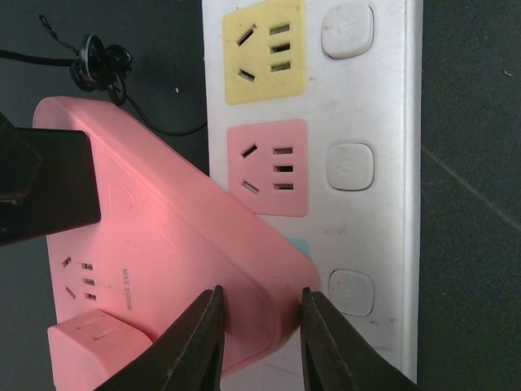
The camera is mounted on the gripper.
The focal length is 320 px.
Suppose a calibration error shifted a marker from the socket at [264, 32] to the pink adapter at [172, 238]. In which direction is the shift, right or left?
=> left
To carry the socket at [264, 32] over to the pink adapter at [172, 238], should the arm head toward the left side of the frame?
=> yes
